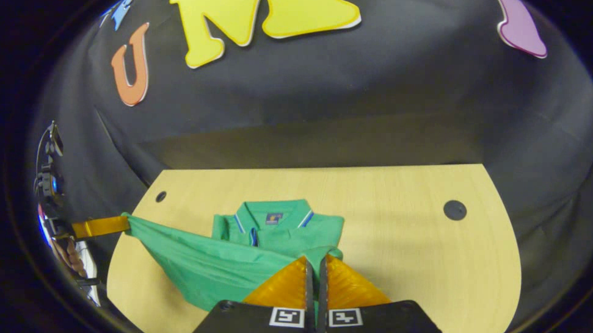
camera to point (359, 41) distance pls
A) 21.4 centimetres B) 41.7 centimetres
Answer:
A)
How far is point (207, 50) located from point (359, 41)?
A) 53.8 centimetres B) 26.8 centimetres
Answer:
B)
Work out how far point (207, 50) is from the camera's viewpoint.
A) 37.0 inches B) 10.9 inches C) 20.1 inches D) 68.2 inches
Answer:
B)
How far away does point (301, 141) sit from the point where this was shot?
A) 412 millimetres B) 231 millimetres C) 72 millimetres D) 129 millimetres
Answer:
A)
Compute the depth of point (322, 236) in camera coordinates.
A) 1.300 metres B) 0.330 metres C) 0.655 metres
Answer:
B)
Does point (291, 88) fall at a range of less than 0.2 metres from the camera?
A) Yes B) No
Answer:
B)
